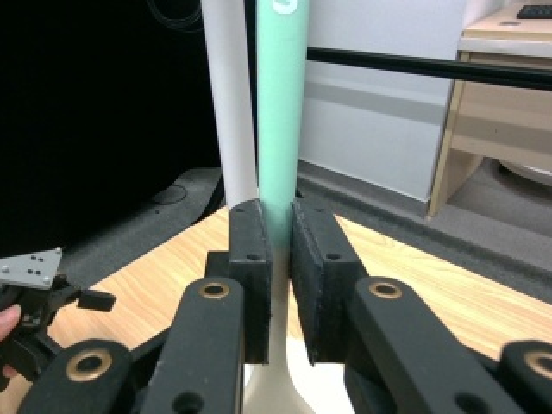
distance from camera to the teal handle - 8.7 cm
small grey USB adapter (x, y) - small grey USB adapter not visible
